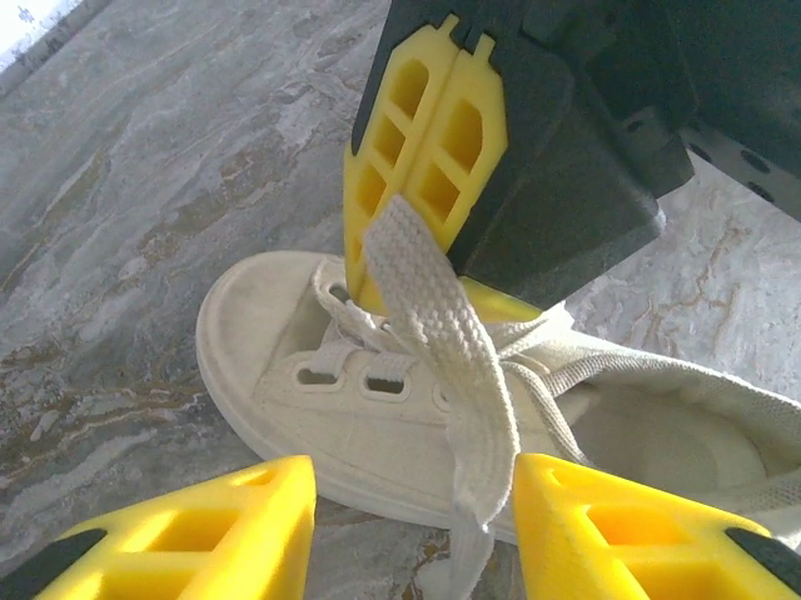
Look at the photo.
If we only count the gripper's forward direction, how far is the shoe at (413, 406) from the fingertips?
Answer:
6.7 cm
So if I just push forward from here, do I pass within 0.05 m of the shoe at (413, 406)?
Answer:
yes
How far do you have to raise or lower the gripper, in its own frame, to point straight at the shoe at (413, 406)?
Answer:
3.3 cm down
